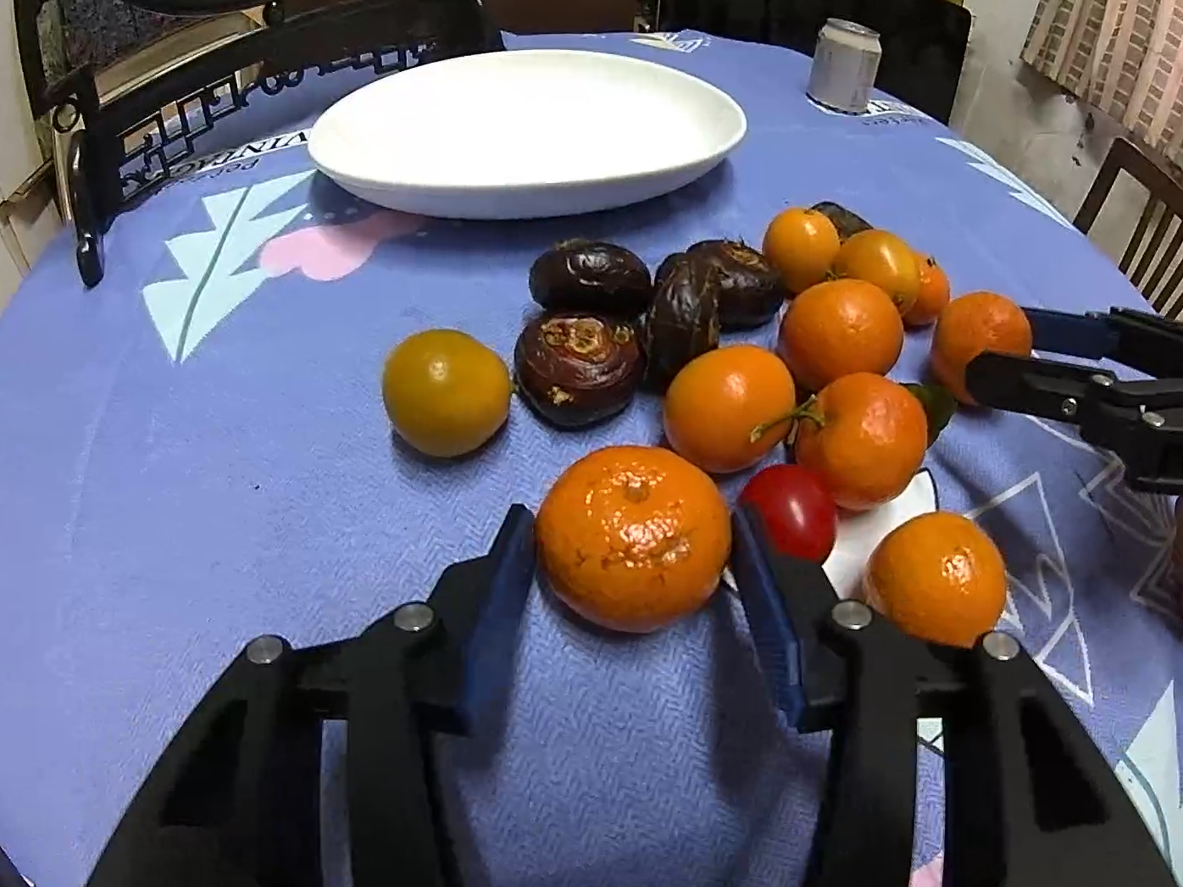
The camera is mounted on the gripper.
If a tool must reach the yellow-green fruit at column 445, row 388 from the side facing the mandarin at column 633, row 526, is that right or left, from the camera's view? Answer: Right
If you index the photo as a matrix with rows counted from the top, does the mandarin at column 633, row 526 sit in an earlier row than the yellow-green fruit at column 445, row 388? Answer: No
If the image were cropped to keep only x < width / 2, would the red cherry tomato at column 798, row 511 be cut out? Answer: Yes
Left or right: which direction should I push the red cherry tomato at column 798, row 511 to close its gap with the photo's centre line? Answer: Left
